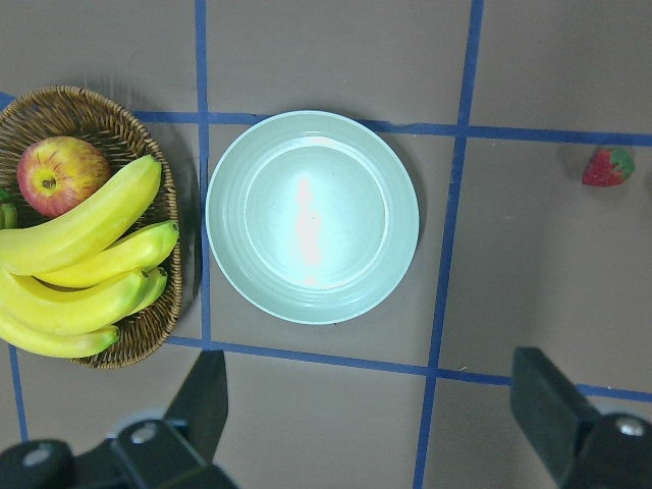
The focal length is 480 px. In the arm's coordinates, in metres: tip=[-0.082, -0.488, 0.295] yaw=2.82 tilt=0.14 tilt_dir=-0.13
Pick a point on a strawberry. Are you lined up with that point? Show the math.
Strawberry: pixel (609, 167)
Going straight down, the gripper lands at: (395, 214)
Offset right in the picture ≈ 0.169 m
Offset up in the picture ≈ 0.044 m
Picture right, in the arm's axes = (cos(yaw), sin(yaw)) = (cos(2.82), sin(2.82)) = (-0.949, 0.316)
Picture up, in the arm's axes = (-sin(yaw), cos(yaw)) = (-0.316, -0.949)
Move = offset right × picture right + offset up × picture up = 0.169 × (-0.949, 0.316) + 0.044 × (-0.316, -0.949) = (-0.174, 0.012) m
Goal = tip + move = (-0.082, -0.488) + (-0.174, 0.012) = (-0.256, -0.476) m
Distance to move = √((-0.174)² + 0.012²) = 0.174 m
Lined up (within 0.02 m)? 0.174 ≥ 0.02, so no
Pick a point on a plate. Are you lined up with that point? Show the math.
Plate: pixel (313, 211)
Going straight down, the gripper lands at: (395, 214)
Offset right in the picture ≈ -0.077 m
Offset up in the picture ≈ 0.002 m
Picture right, in the arm's axes = (cos(yaw), sin(yaw)) = (cos(2.82), sin(2.82)) = (-0.949, 0.316)
Picture up, in the arm's axes = (-sin(yaw), cos(yaw)) = (-0.316, -0.949)
Move = offset right × picture right + offset up × picture up = -0.077 × (-0.949, 0.316) + 0.002 × (-0.316, -0.949) = (0.072, -0.026) m
Goal = tip + move = (-0.082, -0.488) + (0.072, -0.026) = (-0.010, -0.514) m
Distance to move = √(0.072² + (-0.026)²) = 0.077 m
Lined up (within 0.02 m)? 0.077 ≥ 0.02, so no
